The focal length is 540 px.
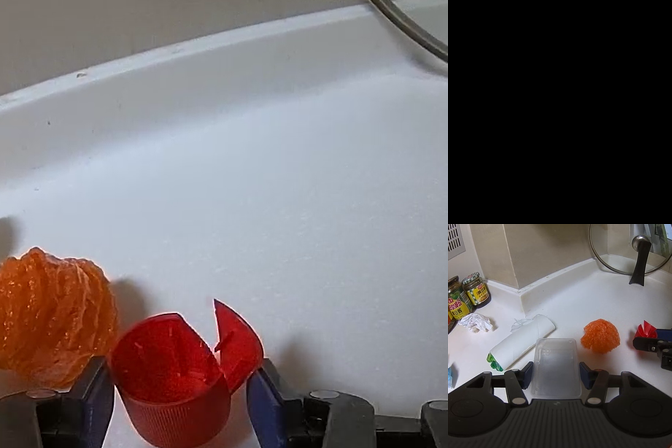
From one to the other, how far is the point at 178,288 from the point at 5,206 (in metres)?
0.14

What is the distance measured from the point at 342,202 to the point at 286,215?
32mm

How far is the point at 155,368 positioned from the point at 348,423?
7.0 centimetres

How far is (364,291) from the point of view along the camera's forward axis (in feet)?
0.74

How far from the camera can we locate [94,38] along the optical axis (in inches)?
12.92

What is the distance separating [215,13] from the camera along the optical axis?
1.169ft

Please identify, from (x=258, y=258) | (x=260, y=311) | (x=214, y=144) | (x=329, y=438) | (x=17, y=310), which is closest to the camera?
(x=329, y=438)

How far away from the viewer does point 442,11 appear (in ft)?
1.39

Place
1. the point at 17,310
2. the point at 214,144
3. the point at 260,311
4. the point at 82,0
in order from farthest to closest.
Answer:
the point at 214,144 > the point at 82,0 > the point at 260,311 > the point at 17,310

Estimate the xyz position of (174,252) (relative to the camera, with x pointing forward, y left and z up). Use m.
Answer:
(0.263, 0.024, -0.014)

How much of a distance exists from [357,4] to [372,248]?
0.24 m

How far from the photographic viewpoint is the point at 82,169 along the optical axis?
1.134ft

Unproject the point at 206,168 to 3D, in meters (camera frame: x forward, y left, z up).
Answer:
(0.327, 0.010, 0.034)

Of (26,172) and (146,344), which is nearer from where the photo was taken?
(146,344)

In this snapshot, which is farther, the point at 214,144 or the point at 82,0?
the point at 214,144

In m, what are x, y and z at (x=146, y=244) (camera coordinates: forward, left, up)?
(0.270, 0.038, -0.010)

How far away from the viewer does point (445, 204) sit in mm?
271

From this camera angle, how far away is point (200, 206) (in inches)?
11.59

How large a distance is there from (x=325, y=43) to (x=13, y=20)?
0.738 feet

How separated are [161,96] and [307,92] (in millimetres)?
116

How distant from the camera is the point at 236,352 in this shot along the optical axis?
0.14m

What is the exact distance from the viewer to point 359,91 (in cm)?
40.3

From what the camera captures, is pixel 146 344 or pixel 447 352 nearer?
pixel 146 344
